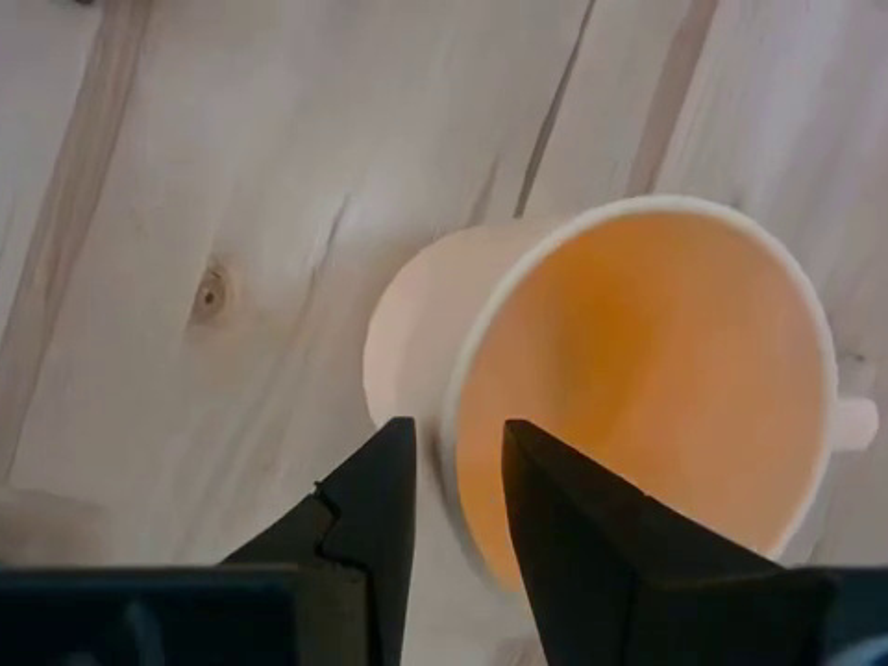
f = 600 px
Q1. Sweeping your eyes across the image from right to left, which do you reach first, the cup or the handle?
A1. the handle

Q2. If a scanner read the photo column by column starting from the right, which would it reach first: the cup or the handle?
A2. the handle

